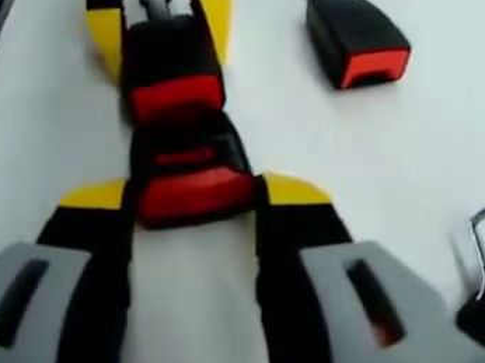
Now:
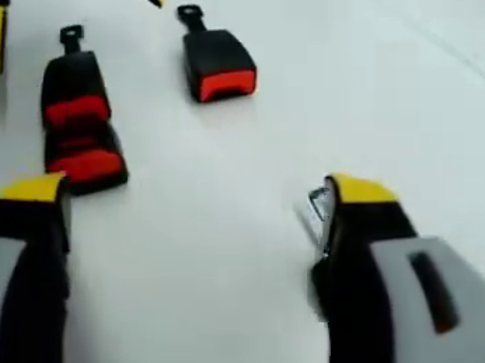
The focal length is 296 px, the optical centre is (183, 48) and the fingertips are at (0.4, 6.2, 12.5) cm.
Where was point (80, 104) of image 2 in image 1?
[183, 87]
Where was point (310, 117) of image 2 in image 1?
[460, 114]
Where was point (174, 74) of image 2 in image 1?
[300, 50]
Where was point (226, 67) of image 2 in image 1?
[377, 45]
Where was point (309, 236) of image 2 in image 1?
[461, 274]
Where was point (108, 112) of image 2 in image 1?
[222, 98]
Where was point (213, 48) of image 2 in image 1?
[353, 18]
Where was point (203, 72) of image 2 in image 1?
[350, 49]
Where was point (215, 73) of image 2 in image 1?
[364, 51]
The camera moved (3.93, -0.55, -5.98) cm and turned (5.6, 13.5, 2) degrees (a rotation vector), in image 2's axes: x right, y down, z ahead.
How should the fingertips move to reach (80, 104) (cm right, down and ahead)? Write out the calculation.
Match in image 1: (183, 87)
Lens distortion: too large to triangulate
Estimated depth: about 18.6 cm
Right of the camera: about -6.8 cm
Down from the camera: about 3.7 cm
From the fingertips = (right, down, depth) - fingertips = (-6.8, 3.7, 18.6) - (0.4, 6.2, 12.5) = (-7.2, -2.5, 6.1) cm
Would closing now pinch that exact spot? no
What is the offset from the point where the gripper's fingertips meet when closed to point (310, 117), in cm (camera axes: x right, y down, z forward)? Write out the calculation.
Match in image 1: (460, 114)
Lens distortion: too large to triangulate
Estimated depth: about 20.9 cm
Right of the camera: about 9.8 cm
Down from the camera: about 5.3 cm
From the fingertips = (right, down, depth) - fingertips = (9.8, 5.3, 20.9) - (0.4, 6.2, 12.5) = (9.4, -0.9, 8.4) cm
Would closing now pinch that exact spot? no
